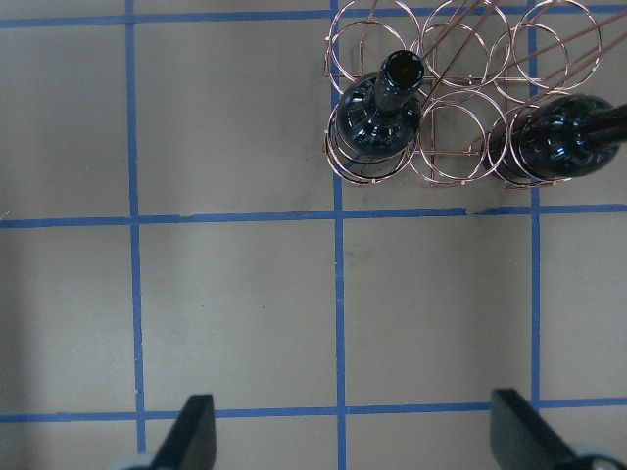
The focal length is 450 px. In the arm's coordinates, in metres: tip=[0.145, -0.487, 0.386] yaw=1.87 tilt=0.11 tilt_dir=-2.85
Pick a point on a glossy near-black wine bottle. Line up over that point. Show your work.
Glossy near-black wine bottle: pixel (379, 107)
Spot straight below the gripper: (327, 289)
Gap right in the picture: about 0.037 m
Gap up in the picture: about 0.157 m
Picture right, in the arm's axes = (cos(yaw), sin(yaw)) = (cos(1.87), sin(1.87)) = (-0.295, 0.956)
Picture up, in the arm's axes = (-sin(yaw), cos(yaw)) = (-0.956, -0.295)
Move = gap right * picture right + gap up * picture up = 0.037 * (-0.295, 0.956) + 0.157 * (-0.956, -0.295) = (-0.161, -0.011) m
Goal = tip + move = (0.145, -0.487) + (-0.161, -0.011) = (-0.016, -0.498) m
Length of the move = sqrt((-0.161)^2 + (-0.011)^2) = 0.161 m
Lined up before moving (within 0.02 m)? 0.161 >= 0.02, so no
